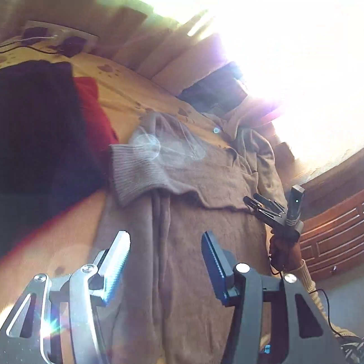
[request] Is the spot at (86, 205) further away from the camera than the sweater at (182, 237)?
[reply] no
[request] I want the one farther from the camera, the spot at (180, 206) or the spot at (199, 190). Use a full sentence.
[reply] As for the spot at (180, 206) and the spot at (199, 190), the farther away is the spot at (199, 190).
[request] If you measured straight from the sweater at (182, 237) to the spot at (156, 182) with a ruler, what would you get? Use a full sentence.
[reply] A straight line from the sweater at (182, 237) to the spot at (156, 182) would be 9.1 cm long.
